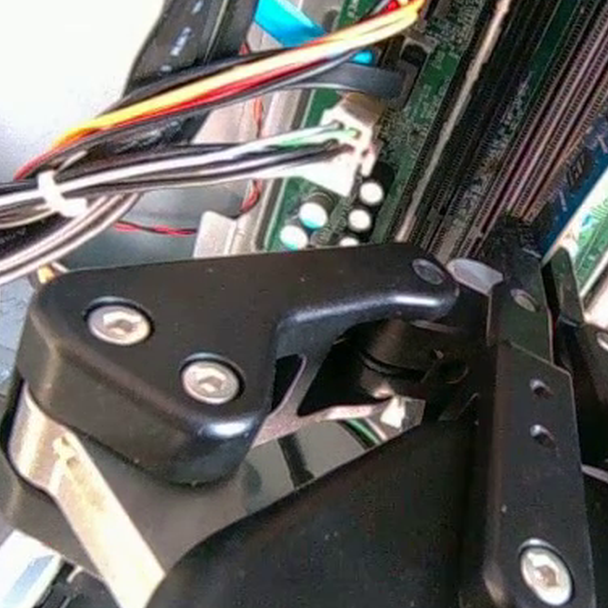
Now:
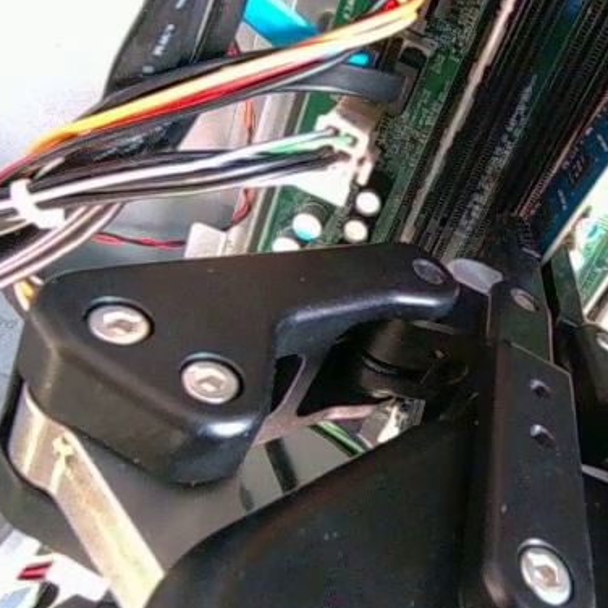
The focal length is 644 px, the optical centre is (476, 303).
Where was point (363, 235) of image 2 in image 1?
[366, 223]
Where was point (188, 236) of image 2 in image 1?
[199, 225]
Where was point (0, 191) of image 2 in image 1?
[28, 182]
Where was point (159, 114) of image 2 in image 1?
[175, 110]
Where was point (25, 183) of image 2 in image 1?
[51, 174]
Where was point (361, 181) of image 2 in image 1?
[364, 172]
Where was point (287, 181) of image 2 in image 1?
[293, 173]
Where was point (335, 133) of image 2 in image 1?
[340, 127]
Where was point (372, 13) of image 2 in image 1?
[375, 14]
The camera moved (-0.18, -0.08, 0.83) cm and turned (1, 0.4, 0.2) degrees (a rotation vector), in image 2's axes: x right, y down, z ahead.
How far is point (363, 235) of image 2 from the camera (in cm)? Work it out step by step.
In image 1: (366, 223)
Lens distortion: small
With the camera's turn undone = (366, 223) rotated by (-1, -0.4, -0.2) degrees = (361, 235)
Shift in x = 361 − 363 = -2 px, too small to triangulate
Depth ≈ 16.6 cm
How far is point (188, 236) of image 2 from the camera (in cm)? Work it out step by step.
In image 1: (199, 225)
Lens distortion: small
With the camera's turn undone = (199, 225) rotated by (-1, -0.4, -0.2) degrees = (194, 237)
Shift in x = 194 − 188 = 6 px, too small to triangulate
Depth ≈ 19.6 cm
